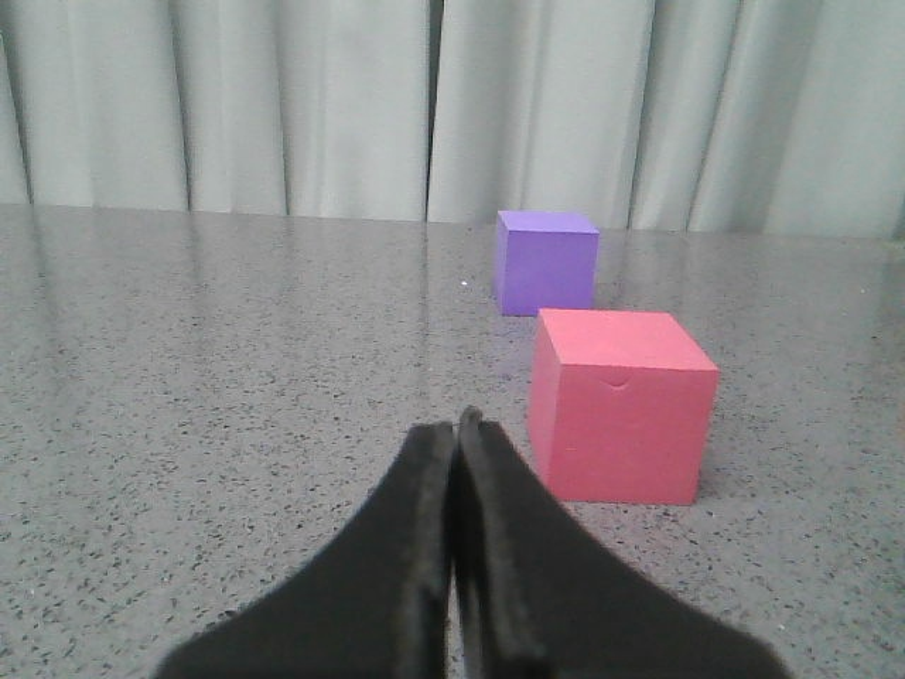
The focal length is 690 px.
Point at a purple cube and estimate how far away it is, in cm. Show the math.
Pixel: (545, 248)
Opposite edges: (496, 262), (595, 265)
Apparent size = sqrt((595 - 496)^2 + (265 - 262)^2) = 99 px
Real size: about 6.6 cm
Depth = focal length * real size / apparent size = 690 * 6.6 / 99 = 46.0 cm
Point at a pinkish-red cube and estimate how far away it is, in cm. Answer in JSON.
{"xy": [624, 382], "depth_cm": 25.9}
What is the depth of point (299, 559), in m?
0.24
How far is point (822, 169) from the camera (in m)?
0.72
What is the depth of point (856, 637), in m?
0.22
